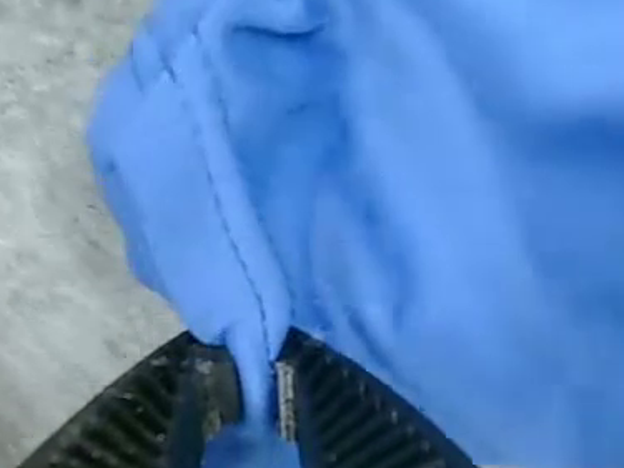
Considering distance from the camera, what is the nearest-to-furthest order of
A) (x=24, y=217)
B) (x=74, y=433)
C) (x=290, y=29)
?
(x=74, y=433)
(x=290, y=29)
(x=24, y=217)

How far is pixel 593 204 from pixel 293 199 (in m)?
0.055

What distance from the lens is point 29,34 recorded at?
0.141 metres

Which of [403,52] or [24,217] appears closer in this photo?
[403,52]

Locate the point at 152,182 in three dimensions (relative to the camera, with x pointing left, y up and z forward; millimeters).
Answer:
(28, 9, 132)

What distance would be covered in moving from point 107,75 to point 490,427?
4.11 inches

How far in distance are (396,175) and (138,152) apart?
0.047 meters

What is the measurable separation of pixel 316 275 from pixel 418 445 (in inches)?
2.12

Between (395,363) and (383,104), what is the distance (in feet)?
0.170

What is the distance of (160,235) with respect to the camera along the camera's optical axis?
133 mm

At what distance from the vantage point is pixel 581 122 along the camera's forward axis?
0.133 metres

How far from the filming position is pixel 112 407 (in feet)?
0.349

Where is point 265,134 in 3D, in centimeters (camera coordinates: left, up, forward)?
(0.8, 1.8, 13.6)

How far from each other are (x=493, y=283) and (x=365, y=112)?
4.2 centimetres

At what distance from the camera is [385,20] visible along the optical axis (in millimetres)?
131

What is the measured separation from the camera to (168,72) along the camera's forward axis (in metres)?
0.130

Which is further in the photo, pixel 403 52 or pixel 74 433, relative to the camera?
pixel 403 52

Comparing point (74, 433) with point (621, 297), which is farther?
point (621, 297)

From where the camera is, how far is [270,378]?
0.128 m

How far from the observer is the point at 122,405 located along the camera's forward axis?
0.108 m

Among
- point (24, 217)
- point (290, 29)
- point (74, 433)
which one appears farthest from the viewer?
point (24, 217)

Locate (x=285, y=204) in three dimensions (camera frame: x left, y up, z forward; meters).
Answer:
(0.005, 0.006, 0.142)

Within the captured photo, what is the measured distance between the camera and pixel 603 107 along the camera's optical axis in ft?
0.429
